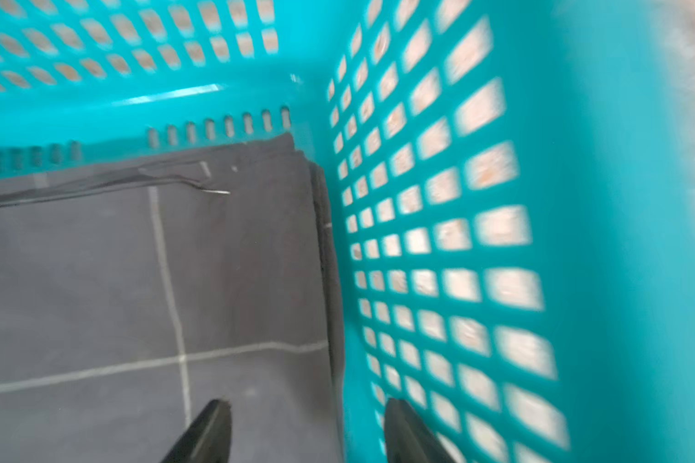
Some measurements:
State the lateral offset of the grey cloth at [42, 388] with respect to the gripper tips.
10.6 cm left
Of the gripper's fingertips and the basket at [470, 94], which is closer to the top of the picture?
the basket at [470, 94]
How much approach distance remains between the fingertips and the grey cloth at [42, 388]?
1.9 cm
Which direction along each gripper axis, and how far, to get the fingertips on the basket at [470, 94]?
3.4 cm right, 8.5 cm up, 1.2 cm forward
